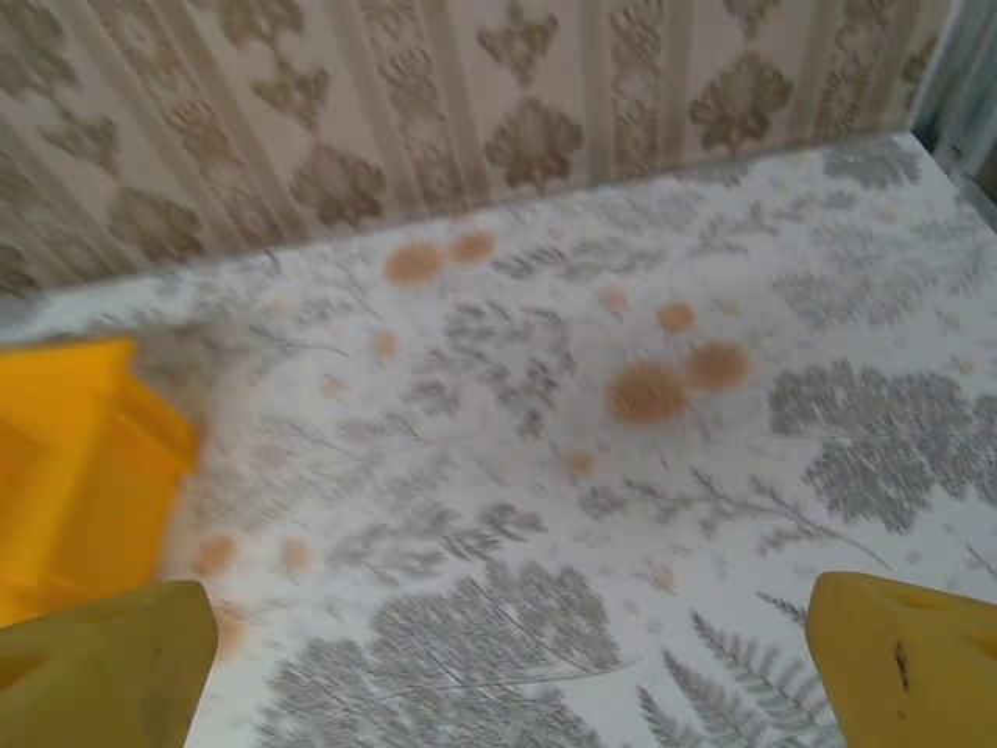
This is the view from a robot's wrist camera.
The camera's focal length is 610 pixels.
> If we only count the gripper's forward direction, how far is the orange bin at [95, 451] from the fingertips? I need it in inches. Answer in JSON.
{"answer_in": 6.2}
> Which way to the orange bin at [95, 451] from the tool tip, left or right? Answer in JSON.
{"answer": "left"}
